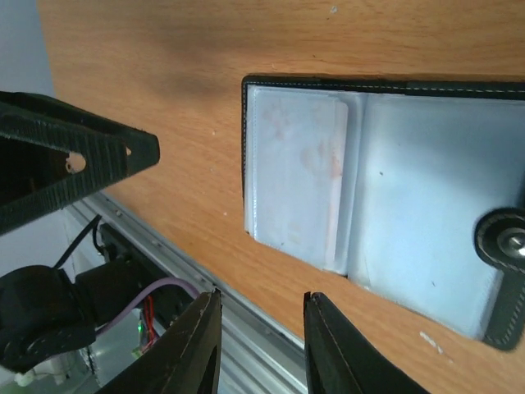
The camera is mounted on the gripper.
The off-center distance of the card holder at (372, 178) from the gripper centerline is 5.0 centimetres right.
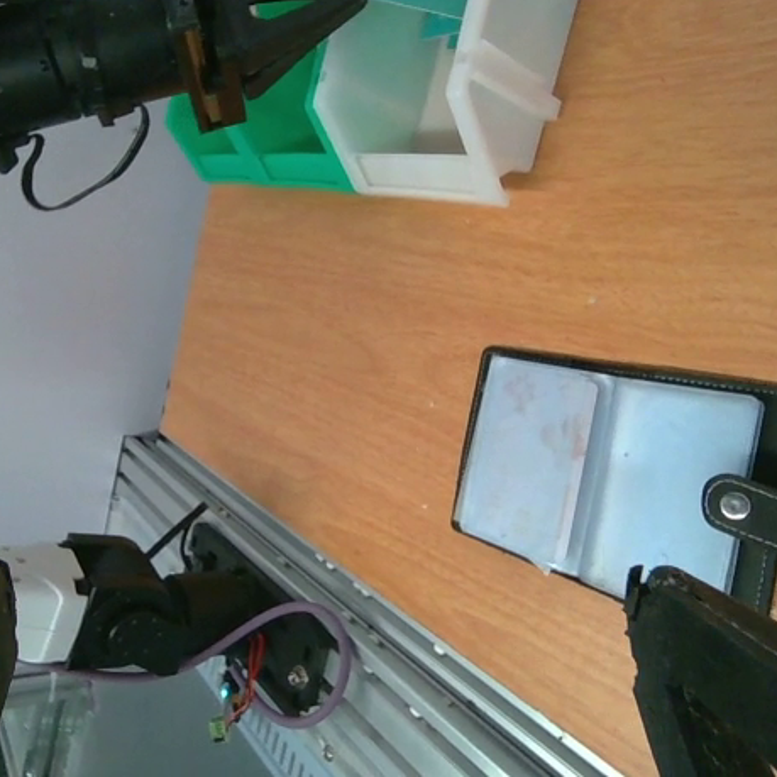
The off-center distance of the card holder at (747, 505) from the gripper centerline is 15.4 centimetres right.
